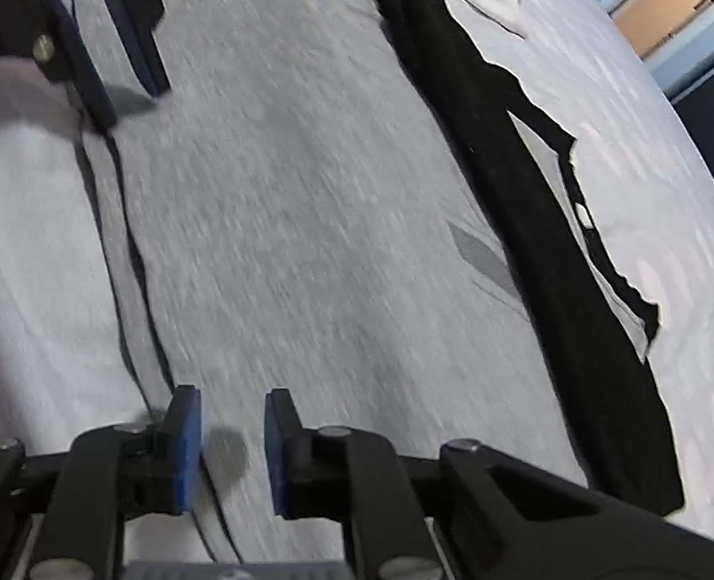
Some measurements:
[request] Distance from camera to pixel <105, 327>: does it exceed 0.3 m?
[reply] No
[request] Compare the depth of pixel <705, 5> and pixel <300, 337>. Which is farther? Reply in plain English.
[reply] pixel <705, 5>
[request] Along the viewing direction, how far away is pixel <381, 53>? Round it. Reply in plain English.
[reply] I'd say 0.35 m.
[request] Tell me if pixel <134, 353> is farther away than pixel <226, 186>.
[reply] No
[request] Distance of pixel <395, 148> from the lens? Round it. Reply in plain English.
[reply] 0.30 m, roughly.
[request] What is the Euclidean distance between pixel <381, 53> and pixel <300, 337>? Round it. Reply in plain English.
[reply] About 0.21 m apart.
